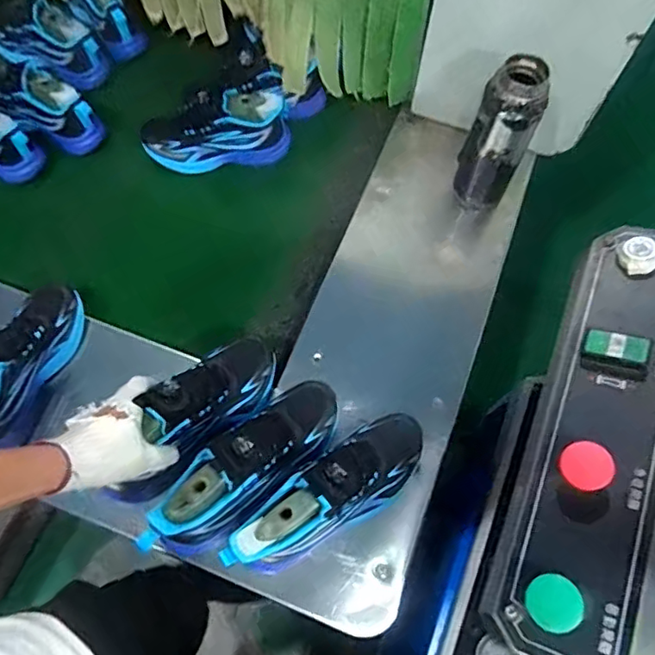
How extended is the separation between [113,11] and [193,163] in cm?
29.1

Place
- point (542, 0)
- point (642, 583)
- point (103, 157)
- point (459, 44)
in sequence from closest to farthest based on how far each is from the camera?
point (642, 583) → point (542, 0) → point (459, 44) → point (103, 157)

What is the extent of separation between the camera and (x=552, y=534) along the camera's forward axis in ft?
1.537

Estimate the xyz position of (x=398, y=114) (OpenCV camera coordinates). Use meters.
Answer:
(0.122, -0.365, 0.969)

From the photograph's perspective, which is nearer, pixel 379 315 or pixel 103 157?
pixel 379 315

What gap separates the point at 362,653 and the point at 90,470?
945 mm

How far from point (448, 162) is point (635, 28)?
30.3 cm

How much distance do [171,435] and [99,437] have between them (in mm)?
84

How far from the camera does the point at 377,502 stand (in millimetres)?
681

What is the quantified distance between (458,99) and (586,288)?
0.455 meters

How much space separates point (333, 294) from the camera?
0.848 m

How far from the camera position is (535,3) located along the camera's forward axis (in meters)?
0.741

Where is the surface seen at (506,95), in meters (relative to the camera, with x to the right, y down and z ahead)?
(0.227, -0.294, 0.718)

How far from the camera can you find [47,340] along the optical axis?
28.63 inches

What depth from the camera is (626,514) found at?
45.8 centimetres

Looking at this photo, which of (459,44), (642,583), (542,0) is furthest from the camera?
(459,44)

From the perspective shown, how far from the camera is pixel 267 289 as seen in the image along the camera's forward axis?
0.862 m

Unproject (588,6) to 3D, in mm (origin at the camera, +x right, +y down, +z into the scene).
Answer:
(331, -407, 718)

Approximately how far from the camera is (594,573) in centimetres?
44.6

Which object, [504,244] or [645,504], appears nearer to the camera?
[645,504]

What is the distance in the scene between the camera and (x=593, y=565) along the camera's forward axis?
449 millimetres

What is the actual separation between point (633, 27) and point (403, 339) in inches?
19.57
